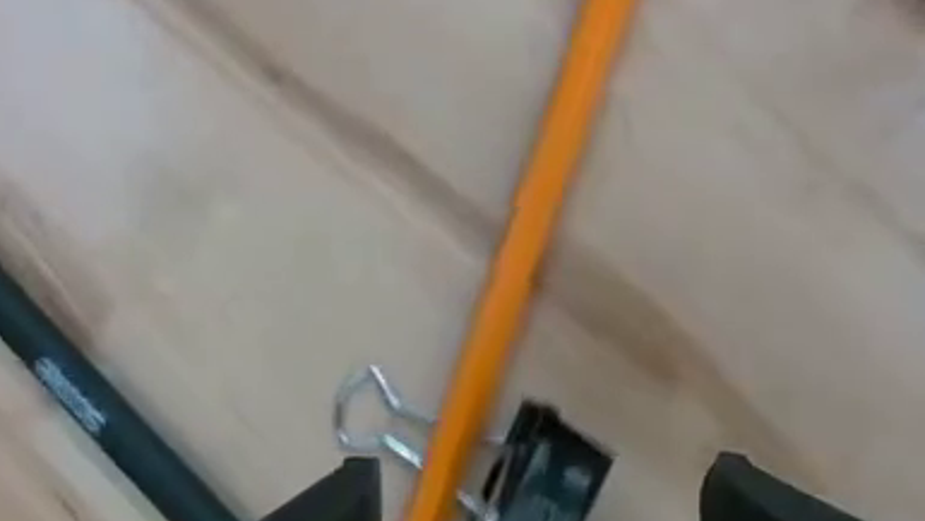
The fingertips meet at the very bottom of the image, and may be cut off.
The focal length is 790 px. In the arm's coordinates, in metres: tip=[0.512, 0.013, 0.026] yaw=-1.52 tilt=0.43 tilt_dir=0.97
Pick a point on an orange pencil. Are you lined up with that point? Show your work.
Orange pencil: pixel (522, 274)
Spot straight below the gripper: (585, 474)
Error right in the image ≈ -0.013 m
Error up in the image ≈ 0.031 m
Image right, in the arm's axes = (cos(yaw), sin(yaw)) = (cos(-1.52), sin(-1.52)) = (0.051, -0.999)
Image up, in the arm's axes = (-sin(yaw), cos(yaw)) = (0.999, 0.051)
Move = error right × image right + error up × image up = -0.013 × (0.051, -0.999) + 0.031 × (0.999, 0.051) = (0.030, 0.015) m
Goal = tip + move = (0.512, 0.013) + (0.030, 0.015) = (0.542, 0.028) m
Distance to move = √(0.030² + 0.015²) = 0.034 m
Lined up (within 0.02 m)? 0.034 ≥ 0.02, so no
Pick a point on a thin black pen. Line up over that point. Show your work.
Thin black pen: pixel (54, 370)
Spot straight below the gripper: (585, 474)
Error right in the image ≈ -0.114 m
Error up in the image ≈ 0.012 m
Image right, in the arm's axes = (cos(yaw), sin(yaw)) = (cos(-1.52), sin(-1.52)) = (0.051, -0.999)
Image up, in the arm's axes = (-sin(yaw), cos(yaw)) = (0.999, 0.051)
Move = error right × image right + error up × image up = -0.114 × (0.051, -0.999) + 0.012 × (0.999, 0.051) = (0.006, 0.114) m
Goal = tip + move = (0.512, 0.013) + (0.006, 0.114) = (0.518, 0.127) m
Distance to move = √(0.006² + 0.114²) = 0.114 m
Lined up to begin with (within 0.02 m)? 0.114 ≥ 0.02, so no
